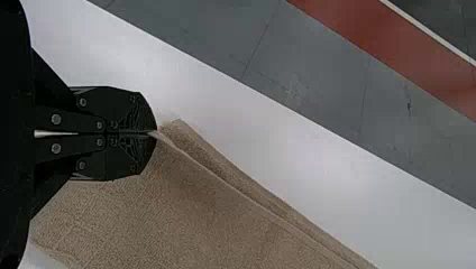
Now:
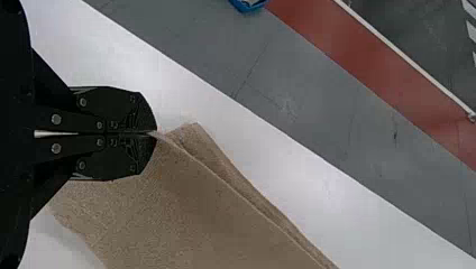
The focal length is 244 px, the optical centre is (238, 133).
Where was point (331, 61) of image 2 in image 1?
[337, 35]
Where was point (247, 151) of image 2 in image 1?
[252, 132]
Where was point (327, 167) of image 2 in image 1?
[340, 142]
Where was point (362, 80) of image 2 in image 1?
[370, 52]
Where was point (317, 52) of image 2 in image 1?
[321, 27]
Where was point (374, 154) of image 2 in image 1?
[388, 127]
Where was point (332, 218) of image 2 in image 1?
[349, 194]
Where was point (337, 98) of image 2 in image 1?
[345, 73]
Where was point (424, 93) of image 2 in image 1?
[439, 59]
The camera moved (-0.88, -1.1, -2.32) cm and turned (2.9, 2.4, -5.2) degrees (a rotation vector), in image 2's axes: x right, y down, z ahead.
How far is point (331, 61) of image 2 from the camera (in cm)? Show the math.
Same point in image 1: (337, 35)
Lens distortion: small
Corrected for the turn = (337, 35) rotated by (-2.9, -2.4, 5.2) degrees = (331, 59)
Shift in y = 59 - 61 = -2 px, too small to triangulate
Estimated depth ~ 197.2 cm
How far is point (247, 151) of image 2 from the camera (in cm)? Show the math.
Same point in image 1: (252, 132)
Lens distortion: small
Corrected for the turn = (252, 132) rotated by (-2.9, -2.4, 5.2) degrees = (241, 145)
Shift in x = 241 - 247 = -6 px, too small to triangulate
Estimated depth ~ 36.2 cm
